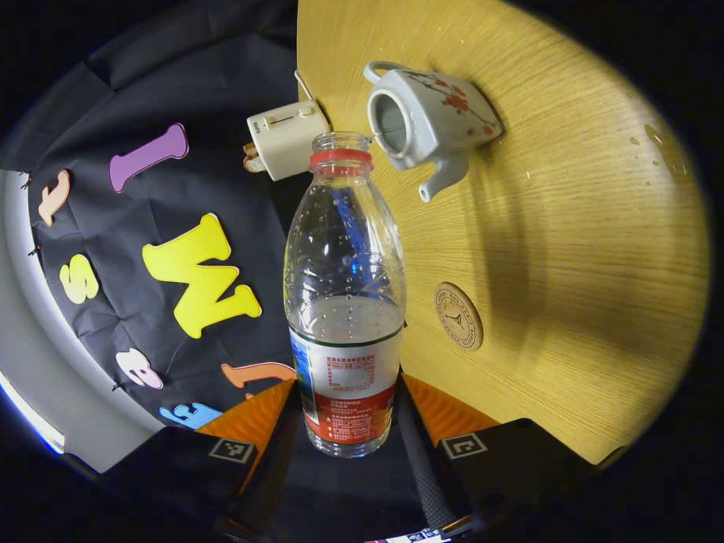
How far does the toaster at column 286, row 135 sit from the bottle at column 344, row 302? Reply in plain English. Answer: The real-world distance between the bottle at column 344, row 302 and the toaster at column 286, row 135 is approximately 43.7 cm.
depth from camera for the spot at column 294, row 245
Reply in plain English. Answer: The spot at column 294, row 245 lies at roughly 10.2 cm from the camera.
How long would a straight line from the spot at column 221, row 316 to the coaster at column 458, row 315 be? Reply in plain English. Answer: The segment joining the spot at column 221, row 316 and the coaster at column 458, row 315 has a length of 62.4 cm.
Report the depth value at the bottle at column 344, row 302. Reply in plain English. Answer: The camera is separated from the bottle at column 344, row 302 by 9.6 cm.
